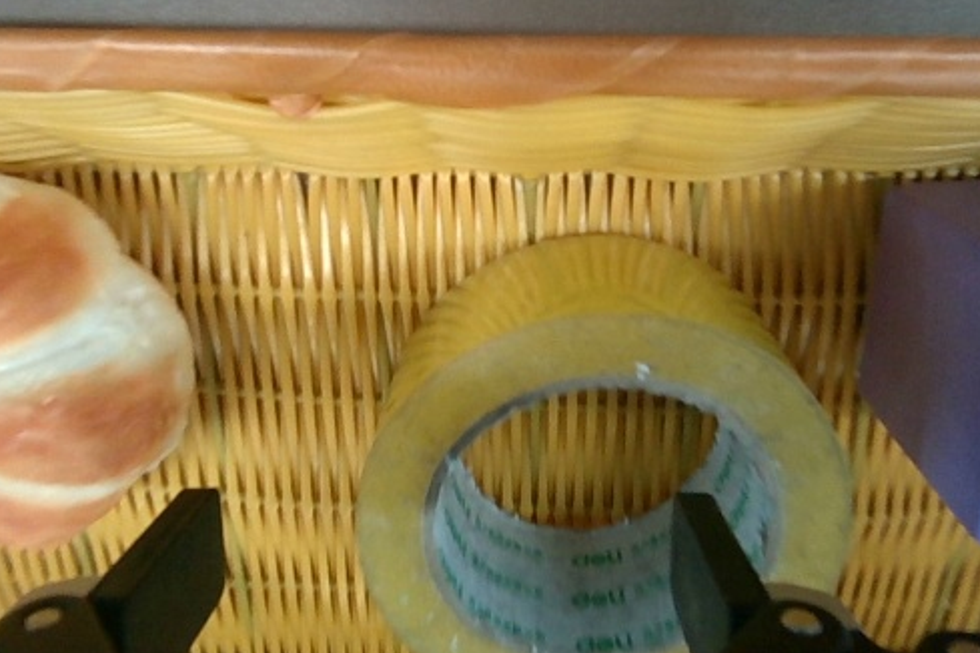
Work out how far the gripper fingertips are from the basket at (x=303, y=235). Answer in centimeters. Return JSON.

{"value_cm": 8.6}

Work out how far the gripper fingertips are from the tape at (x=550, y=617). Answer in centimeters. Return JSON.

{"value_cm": 5.7}

